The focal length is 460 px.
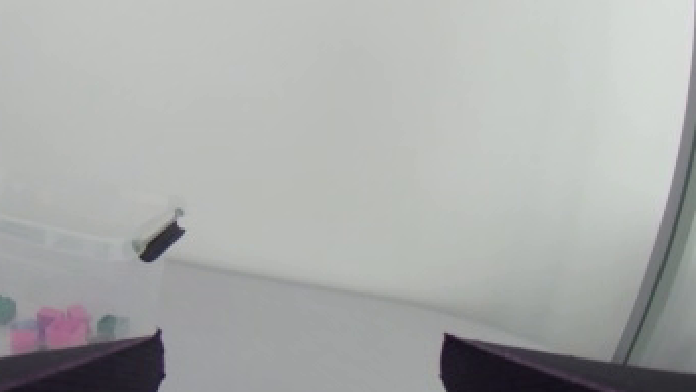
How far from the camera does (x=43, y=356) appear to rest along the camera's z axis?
0.060m

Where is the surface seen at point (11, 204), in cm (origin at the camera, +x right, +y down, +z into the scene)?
(-40.1, 0.3, 44.7)

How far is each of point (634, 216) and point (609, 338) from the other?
27.5cm

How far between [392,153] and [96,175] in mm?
509

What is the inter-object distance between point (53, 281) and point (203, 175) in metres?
0.427

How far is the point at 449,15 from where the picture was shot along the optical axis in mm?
715

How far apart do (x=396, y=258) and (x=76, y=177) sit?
23.01 inches

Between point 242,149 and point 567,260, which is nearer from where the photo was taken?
point 242,149

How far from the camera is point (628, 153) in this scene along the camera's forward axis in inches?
31.12

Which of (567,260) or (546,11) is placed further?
(567,260)

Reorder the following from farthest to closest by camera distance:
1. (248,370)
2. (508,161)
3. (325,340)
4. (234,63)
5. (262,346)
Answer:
(508,161), (234,63), (325,340), (262,346), (248,370)

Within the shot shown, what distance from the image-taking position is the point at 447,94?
0.741m

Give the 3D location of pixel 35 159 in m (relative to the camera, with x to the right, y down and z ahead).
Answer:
(-0.562, -0.076, 0.698)

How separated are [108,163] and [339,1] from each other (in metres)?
0.472

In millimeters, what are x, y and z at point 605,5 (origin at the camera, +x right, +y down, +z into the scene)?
(495, -368, 729)

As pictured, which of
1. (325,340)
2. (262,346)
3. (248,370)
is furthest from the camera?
(325,340)

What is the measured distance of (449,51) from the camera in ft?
2.387

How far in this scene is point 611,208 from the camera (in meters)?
0.809

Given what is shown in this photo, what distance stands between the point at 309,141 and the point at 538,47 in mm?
435

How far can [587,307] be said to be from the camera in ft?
2.785

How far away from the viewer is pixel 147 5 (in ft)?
2.193

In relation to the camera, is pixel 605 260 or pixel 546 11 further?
pixel 605 260

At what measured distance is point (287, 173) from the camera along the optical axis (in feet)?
2.447
